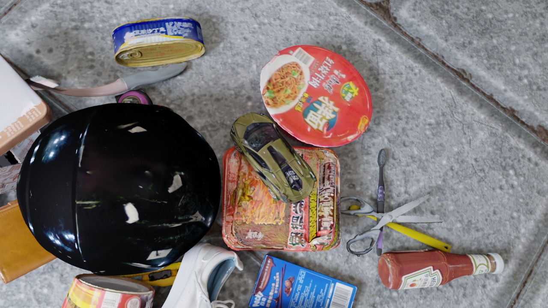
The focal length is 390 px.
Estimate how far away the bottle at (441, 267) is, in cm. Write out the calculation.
Endpoints: (377, 270), (504, 263)
Physical span: about 20.9 cm
Span in the image = sqrt((504 - 377)^2 + (270 - 263)^2) = 127 px
Depth = focal length * physical span / span in the image = 390 * 20.9 / 127 = 64.2 cm
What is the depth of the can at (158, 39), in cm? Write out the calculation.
Endpoints: (113, 48), (203, 38)
Physical span: about 15.0 cm
Span in the image = sqrt((203 - 113)^2 + (48 - 38)^2) = 91 px
Depth = focal length * physical span / span in the image = 390 * 15.0 / 91 = 64.3 cm
